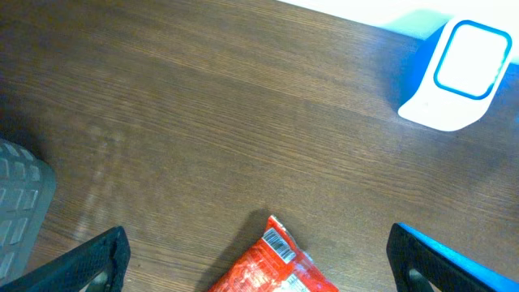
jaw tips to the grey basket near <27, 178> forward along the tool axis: 0.17 m.
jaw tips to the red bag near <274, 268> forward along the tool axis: 0.14 m.
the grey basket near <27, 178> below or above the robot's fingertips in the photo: Above.
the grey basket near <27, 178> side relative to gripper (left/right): Left.
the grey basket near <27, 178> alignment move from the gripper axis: 0.25 m to the left, 0.08 m down.
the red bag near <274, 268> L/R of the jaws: Right.
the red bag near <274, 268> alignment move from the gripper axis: 0.02 m to the right, 0.18 m down.
